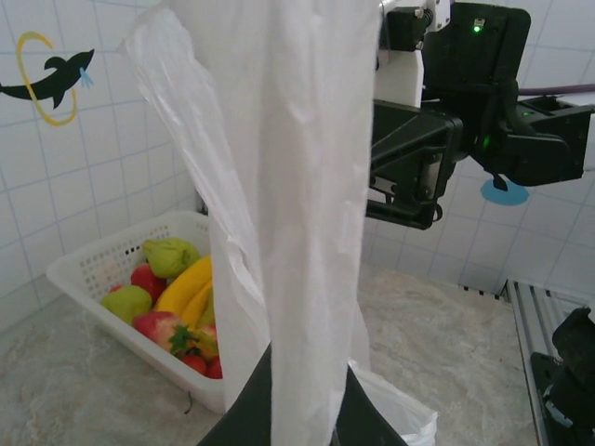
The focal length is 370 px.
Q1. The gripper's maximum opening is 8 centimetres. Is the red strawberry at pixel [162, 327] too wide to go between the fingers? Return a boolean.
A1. False

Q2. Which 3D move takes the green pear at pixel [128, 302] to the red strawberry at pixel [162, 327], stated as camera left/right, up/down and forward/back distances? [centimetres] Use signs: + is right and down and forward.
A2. [7.9, 1.0, -8.7]

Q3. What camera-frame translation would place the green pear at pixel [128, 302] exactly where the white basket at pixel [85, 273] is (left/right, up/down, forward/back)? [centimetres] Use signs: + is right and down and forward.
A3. [-8.4, -3.5, 4.0]

